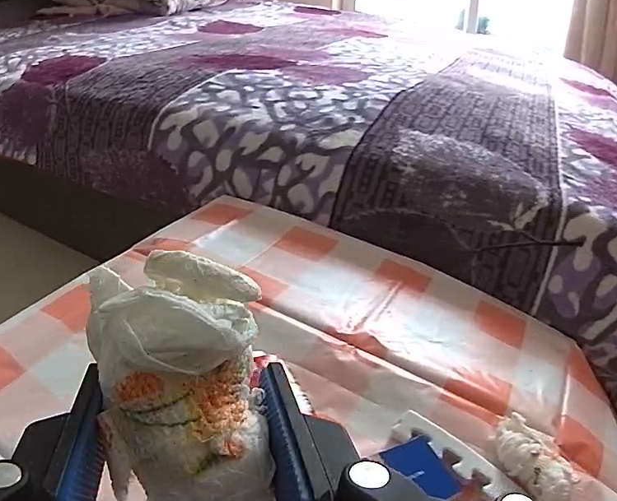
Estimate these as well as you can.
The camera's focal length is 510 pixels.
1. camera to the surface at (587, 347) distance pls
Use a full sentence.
The surface at (587, 347) sits 50.5 centimetres from the camera.
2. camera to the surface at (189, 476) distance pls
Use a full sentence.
The surface at (189, 476) sits 8.8 centimetres from the camera.
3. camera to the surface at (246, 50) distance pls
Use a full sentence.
The surface at (246, 50) sits 102.3 centimetres from the camera.
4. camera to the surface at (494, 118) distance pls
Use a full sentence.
The surface at (494, 118) sits 72.6 centimetres from the camera.
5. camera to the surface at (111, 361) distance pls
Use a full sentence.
The surface at (111, 361) sits 9.4 centimetres from the camera.
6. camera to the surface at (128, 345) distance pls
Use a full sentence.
The surface at (128, 345) sits 9.2 centimetres from the camera.
